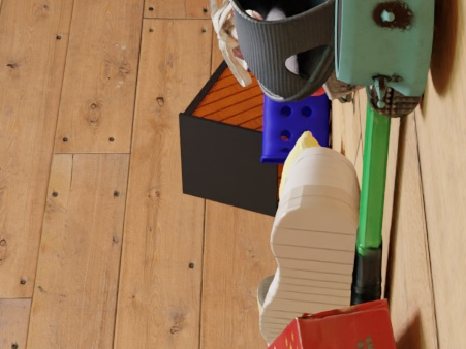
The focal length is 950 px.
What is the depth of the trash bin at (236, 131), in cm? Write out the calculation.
Edges: (225, 63), (231, 206)
Physical span across the line of sight ≈ 20.3 cm
Span in pixels = √((231 − 225)² + (206 − 63)²) = 143 px
Distance from the camera = focal length × physical span / span in pixels = 950 × 20.3 / 143 = 134.9 cm
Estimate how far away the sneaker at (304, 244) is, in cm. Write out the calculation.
Edges: (298, 143), (268, 343)
Physical span across the line of sight ≈ 18.4 cm
Span in pixels = √((298 − 268)² + (343 − 143)²) = 202 px
Distance from the camera = focal length × physical span / span in pixels = 950 × 18.4 / 202 = 86.5 cm
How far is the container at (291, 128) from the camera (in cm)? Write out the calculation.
Edges: (265, 95), (265, 163)
Physical span across the line of sight ≈ 8.5 cm
Span in pixels = 163 − 95 = 68 px
Distance from the camera = focal length × physical span / span in pixels = 950 × 8.5 / 68 = 118.8 cm
